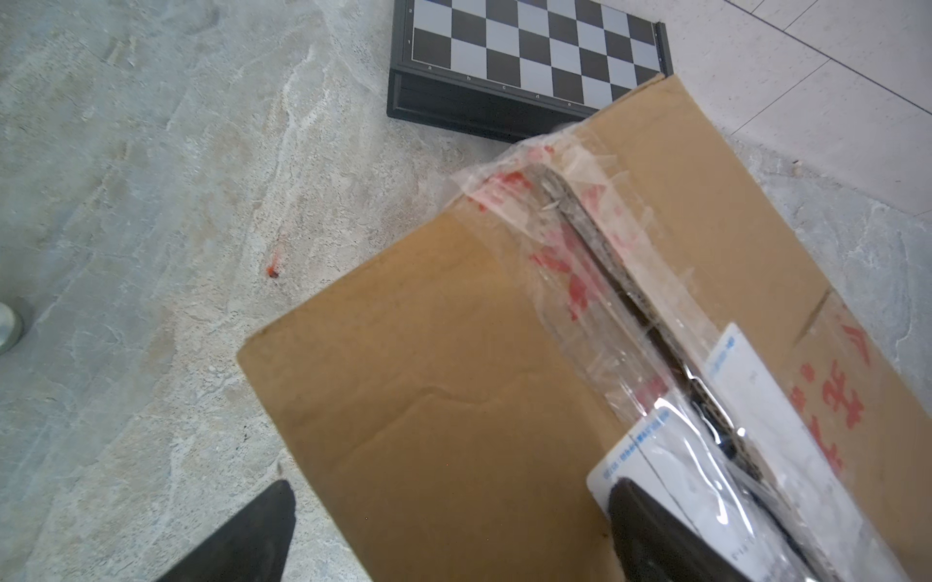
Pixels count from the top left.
[request] How far ahead of the fingertips, along the gripper's axis, is the black-and-white checkered board case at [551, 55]? Reply in plain English.
[reply] About 25.6 cm, forward only.
[request] The black-and-white checkered board case, left or right of the fingertips, and how much? Reply in plain English.
[reply] From here, 8.6 cm to the right.
[request] The black-and-white checkered board case: how far above or below the gripper axis, as the wrist camera sees it? Reply in plain English.
[reply] That's 14.2 cm up, gripper frame.
